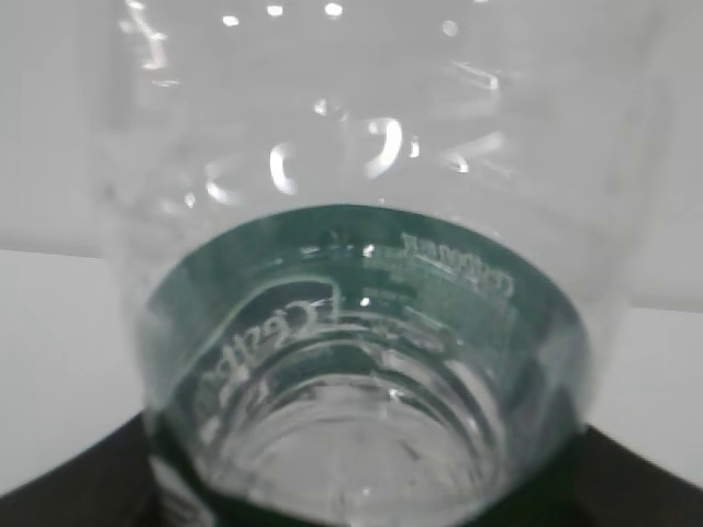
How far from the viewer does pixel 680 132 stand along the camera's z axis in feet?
1.140

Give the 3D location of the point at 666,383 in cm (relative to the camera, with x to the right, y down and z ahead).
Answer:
(18.3, 8.2, 31.9)

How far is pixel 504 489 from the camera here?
0.296ft

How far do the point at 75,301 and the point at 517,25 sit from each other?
0.362 metres

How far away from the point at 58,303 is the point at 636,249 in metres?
0.428

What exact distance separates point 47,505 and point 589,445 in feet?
0.229

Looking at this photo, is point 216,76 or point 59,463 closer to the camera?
point 59,463

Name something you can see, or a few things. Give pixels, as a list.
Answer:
- bottle (363, 331)

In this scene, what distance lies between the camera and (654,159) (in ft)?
1.172

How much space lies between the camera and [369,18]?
31.8 cm

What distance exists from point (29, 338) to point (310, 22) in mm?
281

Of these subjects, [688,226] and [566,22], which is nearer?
[566,22]

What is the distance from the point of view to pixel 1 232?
494 millimetres

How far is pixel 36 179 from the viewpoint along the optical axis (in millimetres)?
458

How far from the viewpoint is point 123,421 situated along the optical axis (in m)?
0.301

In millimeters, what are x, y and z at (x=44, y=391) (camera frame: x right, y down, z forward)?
(-184, 88, 322)

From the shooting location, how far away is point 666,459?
0.888ft

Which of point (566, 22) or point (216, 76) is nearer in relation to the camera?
point (566, 22)
